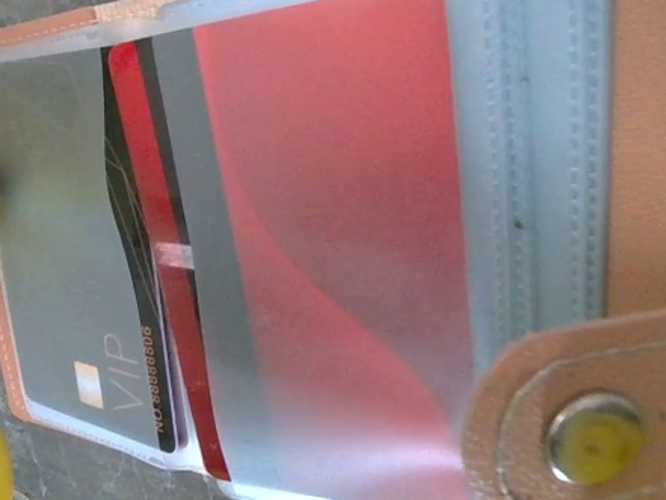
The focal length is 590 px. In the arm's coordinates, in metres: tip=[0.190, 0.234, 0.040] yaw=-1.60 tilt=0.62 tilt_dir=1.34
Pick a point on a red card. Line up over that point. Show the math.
Red card: at (360, 212)
Going straight down, the gripper lands at: (302, 417)
Gap right in the image ≈ 0.009 m
Gap up in the image ≈ 0.039 m
Image right, in the arm's axes = (cos(yaw), sin(yaw)) = (cos(-1.60), sin(-1.60)) = (-0.029, -1.000)
Image up, in the arm's axes = (-sin(yaw), cos(yaw)) = (1.000, -0.029)
Move = gap right * image right + gap up * image up = 0.009 * (-0.029, -1.000) + 0.039 * (1.000, -0.029) = (0.039, -0.010) m
New position = tip + move = (0.190, 0.234) + (0.039, -0.010) = (0.229, 0.224) m
Distance to move = sqrt(0.039^2 + (-0.010)^2) = 0.040 m
Lined up already (within 0.02 m)? 0.040 >= 0.02, so no
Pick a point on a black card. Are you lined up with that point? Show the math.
Black card: at (147, 361)
Going straight down, the gripper lands at: (302, 417)
Gap right in the image ≈ -0.039 m
Gap up in the image ≈ -0.002 m
Image right, in the arm's axes = (cos(yaw), sin(yaw)) = (cos(-1.60), sin(-1.60)) = (-0.029, -1.000)
Image up, in the arm's axes = (-sin(yaw), cos(yaw)) = (1.000, -0.029)
Move = gap right * image right + gap up * image up = -0.039 * (-0.029, -1.000) + (-0.002) * (1.000, -0.029) = (-0.001, 0.039) m
New position = tip + move = (0.190, 0.234) + (-0.001, 0.039) = (0.189, 0.273) m
Distance to move = sqrt((-0.001)^2 + 0.039^2) = 0.039 m
Lined up (within 0.02 m)? 0.039 >= 0.02, so no
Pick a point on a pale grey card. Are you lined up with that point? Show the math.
Pale grey card: at (50, 225)
Going straight down, the gripper lands at: (302, 417)
Gap right in the image ≈ -0.067 m
Gap up in the image ≈ 0.022 m
Image right, in the arm's axes = (cos(yaw), sin(yaw)) = (cos(-1.60), sin(-1.60)) = (-0.029, -1.000)
Image up, in the arm's axes = (-sin(yaw), cos(yaw)) = (1.000, -0.029)
Move = gap right * image right + gap up * image up = -0.067 * (-0.029, -1.000) + 0.022 * (1.000, -0.029) = (0.024, 0.066) m
New position = tip + move = (0.190, 0.234) + (0.024, 0.066) = (0.214, 0.300) m
Distance to move = sqrt(0.024^2 + 0.066^2) = 0.070 m
Lined up (within 0.02 m)? 0.070 >= 0.02, so no
